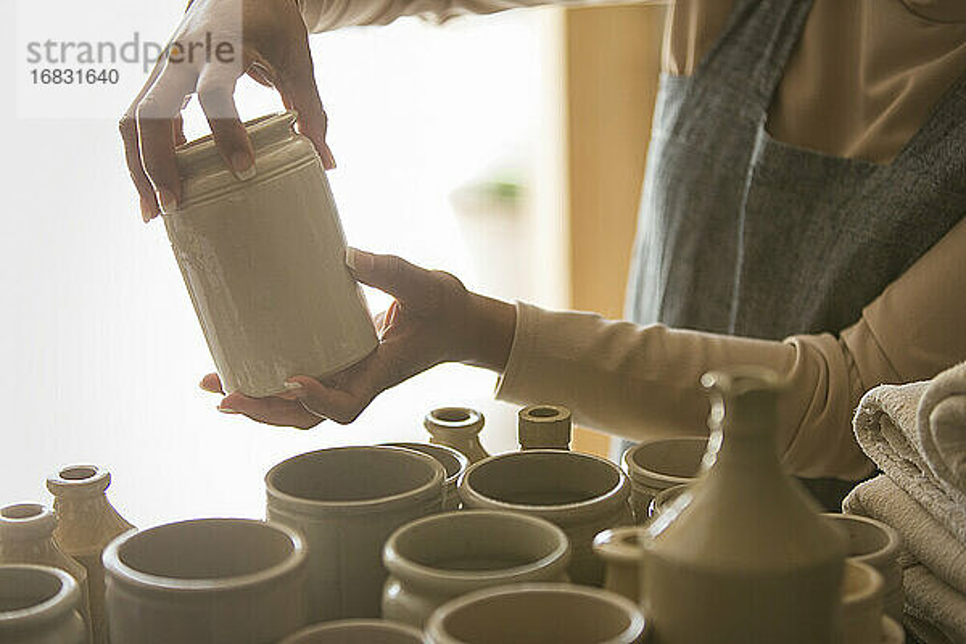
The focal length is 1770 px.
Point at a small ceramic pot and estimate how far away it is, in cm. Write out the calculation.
Pixel: (467, 559)
Edge pixels: (387, 582), (565, 535)
Span in pixels = sqrt((565 - 387)^2 + (582 - 535)^2) = 184 px
True span: about 9.6 cm
Depth = focal length * true span / span in pixels = 1770 * 9.6 / 184 = 92.3 cm
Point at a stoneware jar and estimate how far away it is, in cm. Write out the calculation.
Pixel: (266, 261)
Edge pixels: (247, 126), (298, 374)
Span in pixels = sqrt((298 - 247)^2 + (374 - 126)^2) = 253 px
True span: about 15.3 cm
Depth = focal length * true span / span in pixels = 1770 * 15.3 / 253 = 107.0 cm
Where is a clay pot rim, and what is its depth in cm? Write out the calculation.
Pixel: (203, 583)
Edge pixels: (105, 570), (306, 556)
Span in pixels = sqrt((306 - 105)^2 + (570 - 556)^2) = 201 px
True span: about 9.8 cm
Depth = focal length * true span / span in pixels = 1770 * 9.8 / 201 = 86.3 cm
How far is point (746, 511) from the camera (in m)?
0.808
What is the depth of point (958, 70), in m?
1.384
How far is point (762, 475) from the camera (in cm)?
81.5
